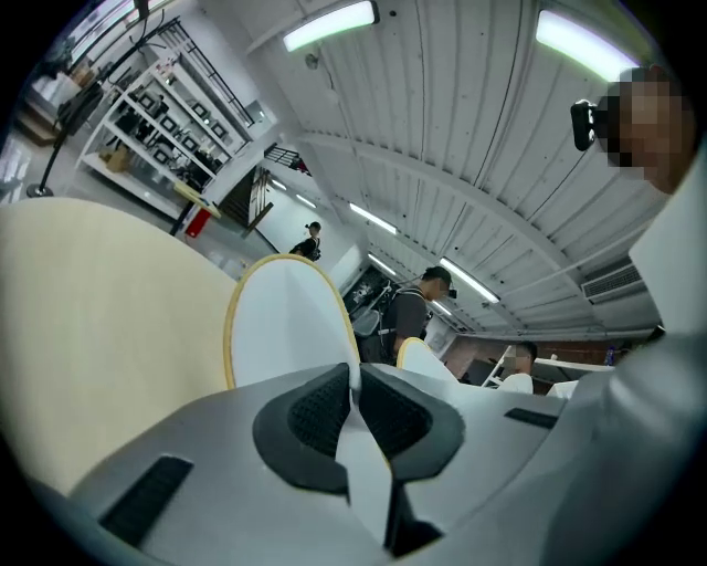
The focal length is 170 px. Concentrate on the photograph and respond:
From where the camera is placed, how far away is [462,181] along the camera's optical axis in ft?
5.385

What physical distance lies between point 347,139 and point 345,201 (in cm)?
234.5

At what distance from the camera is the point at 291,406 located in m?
0.070

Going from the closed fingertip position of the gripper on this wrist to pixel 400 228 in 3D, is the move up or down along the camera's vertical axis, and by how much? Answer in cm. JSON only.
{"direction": "up", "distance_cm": 139.4}

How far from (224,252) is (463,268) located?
16.138 feet

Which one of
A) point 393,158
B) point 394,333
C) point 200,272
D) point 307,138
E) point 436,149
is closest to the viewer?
point 200,272

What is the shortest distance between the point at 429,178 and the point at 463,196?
47.7 cm

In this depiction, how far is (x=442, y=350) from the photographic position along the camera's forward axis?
191.36 inches

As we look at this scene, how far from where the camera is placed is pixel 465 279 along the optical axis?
2.641m

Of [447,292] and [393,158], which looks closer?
[447,292]

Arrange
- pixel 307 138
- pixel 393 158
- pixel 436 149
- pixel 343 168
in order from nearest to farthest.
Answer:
1. pixel 436 149
2. pixel 393 158
3. pixel 307 138
4. pixel 343 168

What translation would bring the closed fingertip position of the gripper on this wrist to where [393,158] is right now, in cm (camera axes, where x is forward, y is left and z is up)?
(186.6, -52.0, 179.2)

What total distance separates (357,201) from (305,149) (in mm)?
1819

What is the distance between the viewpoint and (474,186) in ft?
5.212

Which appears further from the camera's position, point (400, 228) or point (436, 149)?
point (400, 228)

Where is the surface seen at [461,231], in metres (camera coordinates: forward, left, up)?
(2.427, -1.738, 0.859)

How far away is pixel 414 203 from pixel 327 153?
7.271 ft

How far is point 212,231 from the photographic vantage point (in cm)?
294.3

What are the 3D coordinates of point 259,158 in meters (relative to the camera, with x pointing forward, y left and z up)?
(3.928, 2.917, 3.775)

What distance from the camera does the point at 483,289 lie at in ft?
8.044

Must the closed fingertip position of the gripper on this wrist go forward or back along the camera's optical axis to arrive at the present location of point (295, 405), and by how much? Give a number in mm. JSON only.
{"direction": "back", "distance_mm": 38}

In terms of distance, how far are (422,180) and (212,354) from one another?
2854mm

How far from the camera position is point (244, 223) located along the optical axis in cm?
533.2

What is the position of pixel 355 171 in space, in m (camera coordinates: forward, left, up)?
(3.105, 0.014, 2.331)

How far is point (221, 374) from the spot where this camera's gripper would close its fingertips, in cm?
41.0

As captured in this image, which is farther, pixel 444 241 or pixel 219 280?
pixel 444 241

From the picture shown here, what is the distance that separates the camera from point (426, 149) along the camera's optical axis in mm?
1650
